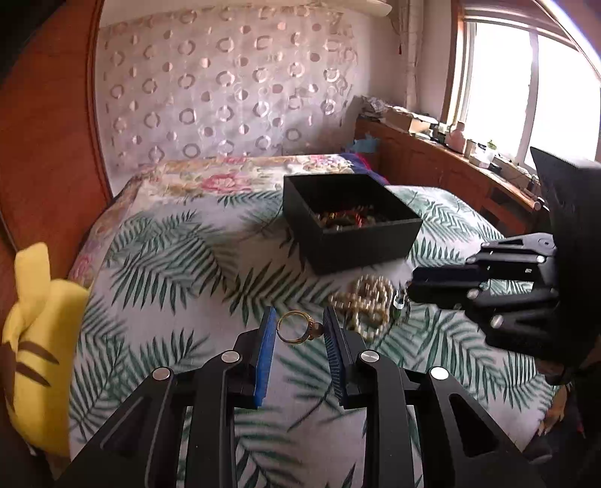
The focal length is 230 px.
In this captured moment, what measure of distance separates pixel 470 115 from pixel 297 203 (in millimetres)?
2107

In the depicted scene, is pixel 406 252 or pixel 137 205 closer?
pixel 406 252

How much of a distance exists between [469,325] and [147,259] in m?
0.370

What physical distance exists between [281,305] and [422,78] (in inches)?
93.95

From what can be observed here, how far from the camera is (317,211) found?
0.311 m

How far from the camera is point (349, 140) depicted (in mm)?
2099

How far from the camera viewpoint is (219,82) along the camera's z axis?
4.609 feet

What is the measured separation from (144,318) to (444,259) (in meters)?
0.353

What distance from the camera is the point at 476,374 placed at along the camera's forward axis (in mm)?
146

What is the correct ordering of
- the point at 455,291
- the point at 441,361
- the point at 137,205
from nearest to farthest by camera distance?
the point at 455,291 < the point at 441,361 < the point at 137,205

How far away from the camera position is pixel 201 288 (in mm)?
208

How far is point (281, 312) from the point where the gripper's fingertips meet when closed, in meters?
0.069

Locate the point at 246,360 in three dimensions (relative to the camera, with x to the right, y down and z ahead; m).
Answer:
(-0.020, 0.038, 0.076)

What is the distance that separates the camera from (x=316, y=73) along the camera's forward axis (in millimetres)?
1562

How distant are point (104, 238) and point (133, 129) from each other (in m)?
1.494

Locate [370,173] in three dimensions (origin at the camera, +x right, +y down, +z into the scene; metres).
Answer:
(0.417, -0.484, 1.258)

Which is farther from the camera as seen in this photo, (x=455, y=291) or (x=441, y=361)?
(x=441, y=361)

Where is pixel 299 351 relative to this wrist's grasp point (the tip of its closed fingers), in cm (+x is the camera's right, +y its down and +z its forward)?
(0.0, 4.0, 3.9)

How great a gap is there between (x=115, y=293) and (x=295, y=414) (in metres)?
0.212

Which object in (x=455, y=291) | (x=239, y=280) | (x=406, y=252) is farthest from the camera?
(x=406, y=252)

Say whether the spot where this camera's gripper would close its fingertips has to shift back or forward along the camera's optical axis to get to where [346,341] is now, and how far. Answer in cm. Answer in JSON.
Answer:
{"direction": "back", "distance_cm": 4.1}

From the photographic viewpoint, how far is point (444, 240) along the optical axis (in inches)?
11.92

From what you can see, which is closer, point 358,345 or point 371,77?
point 358,345

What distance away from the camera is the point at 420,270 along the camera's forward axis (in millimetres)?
153

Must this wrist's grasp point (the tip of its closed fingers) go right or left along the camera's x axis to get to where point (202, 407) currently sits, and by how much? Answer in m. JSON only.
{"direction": "left", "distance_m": 0.026}

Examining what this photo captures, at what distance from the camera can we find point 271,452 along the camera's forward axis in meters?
0.108

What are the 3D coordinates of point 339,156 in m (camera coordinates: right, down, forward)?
(0.266, -0.673, 1.449)
